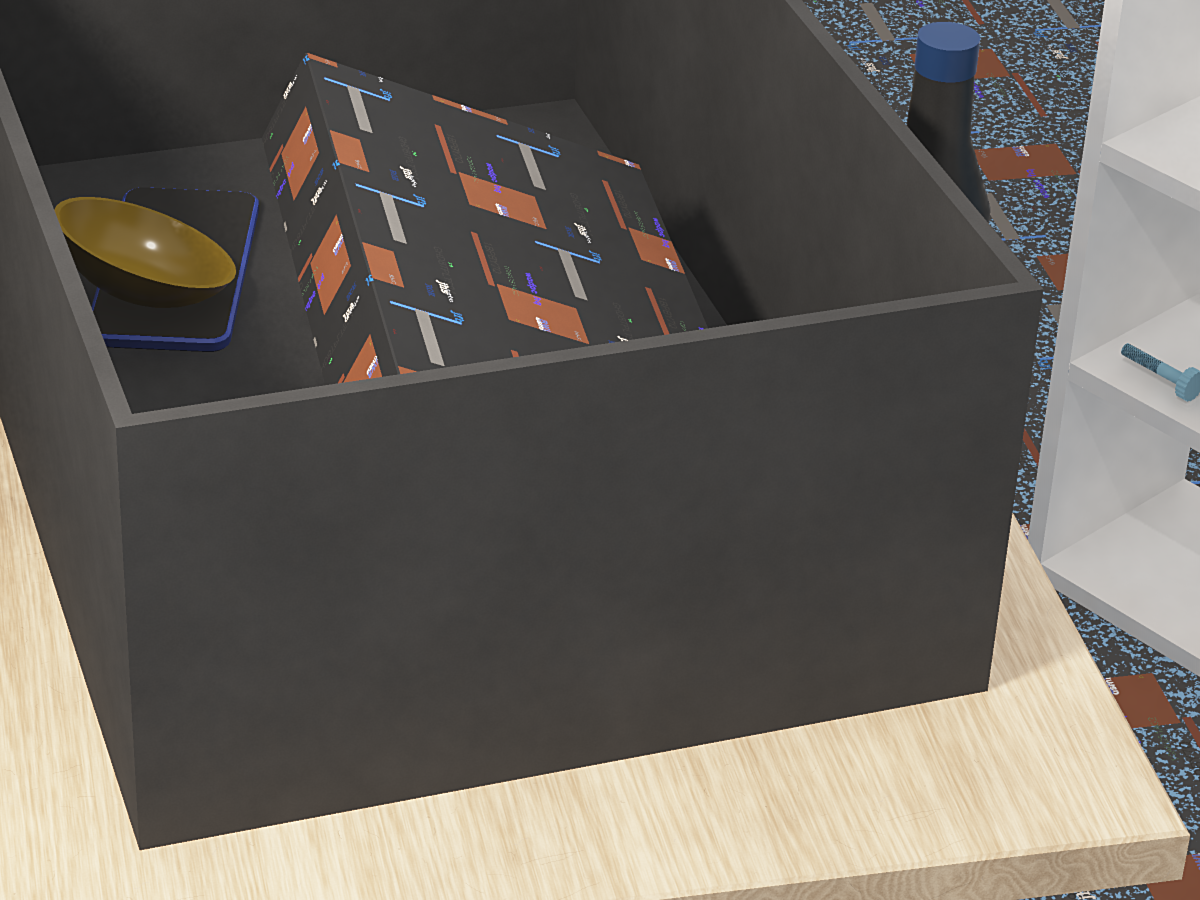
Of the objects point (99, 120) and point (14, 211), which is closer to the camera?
point (14, 211)

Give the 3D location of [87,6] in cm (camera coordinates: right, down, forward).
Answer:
(-28.9, -25.0, 180.5)

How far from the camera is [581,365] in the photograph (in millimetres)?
1308

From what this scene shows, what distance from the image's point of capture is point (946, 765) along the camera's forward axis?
4.739 feet

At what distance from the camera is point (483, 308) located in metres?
1.462

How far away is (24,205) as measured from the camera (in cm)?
141.8

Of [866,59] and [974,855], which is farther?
[866,59]

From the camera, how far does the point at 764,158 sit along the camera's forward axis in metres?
1.643

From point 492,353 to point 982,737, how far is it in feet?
0.934

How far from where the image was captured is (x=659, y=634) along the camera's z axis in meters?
1.404

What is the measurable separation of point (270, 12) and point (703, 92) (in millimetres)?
283

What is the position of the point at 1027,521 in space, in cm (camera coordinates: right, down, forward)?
(40.3, 6.7, 301.7)

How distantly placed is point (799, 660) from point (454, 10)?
593 mm

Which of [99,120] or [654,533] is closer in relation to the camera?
[654,533]

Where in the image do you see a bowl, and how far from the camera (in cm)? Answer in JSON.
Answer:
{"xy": [142, 253], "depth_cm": 174.3}

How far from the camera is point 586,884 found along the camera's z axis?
1370mm

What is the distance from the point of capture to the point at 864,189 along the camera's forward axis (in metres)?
1.520

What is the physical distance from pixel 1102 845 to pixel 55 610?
50.0 centimetres
